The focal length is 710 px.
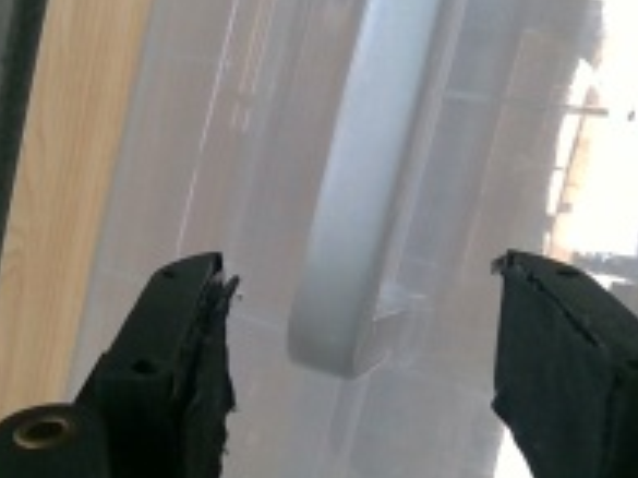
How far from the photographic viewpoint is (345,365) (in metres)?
0.120

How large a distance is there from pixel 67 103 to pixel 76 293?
128mm

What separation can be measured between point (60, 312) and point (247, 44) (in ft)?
0.915

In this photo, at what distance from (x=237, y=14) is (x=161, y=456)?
0.674 feet

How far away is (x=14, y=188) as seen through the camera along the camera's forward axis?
1.609 feet

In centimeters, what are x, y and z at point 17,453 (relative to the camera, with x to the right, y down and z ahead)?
(-2.8, 2.0, 6.4)

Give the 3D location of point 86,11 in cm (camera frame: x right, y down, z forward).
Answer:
(-15.5, -15.1, 47.2)

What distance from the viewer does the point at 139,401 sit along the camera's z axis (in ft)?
0.242

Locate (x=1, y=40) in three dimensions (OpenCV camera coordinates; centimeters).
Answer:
(-65.2, -40.6, 144.4)

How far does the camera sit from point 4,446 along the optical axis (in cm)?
6.5

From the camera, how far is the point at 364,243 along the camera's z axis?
0.385 feet

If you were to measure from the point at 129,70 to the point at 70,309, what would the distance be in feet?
0.519

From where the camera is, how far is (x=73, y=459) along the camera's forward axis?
6.3cm

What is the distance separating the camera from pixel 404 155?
119mm

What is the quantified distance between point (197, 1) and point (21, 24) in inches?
52.63

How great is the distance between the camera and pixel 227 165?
26.1 centimetres

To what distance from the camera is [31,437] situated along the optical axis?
2.67 inches
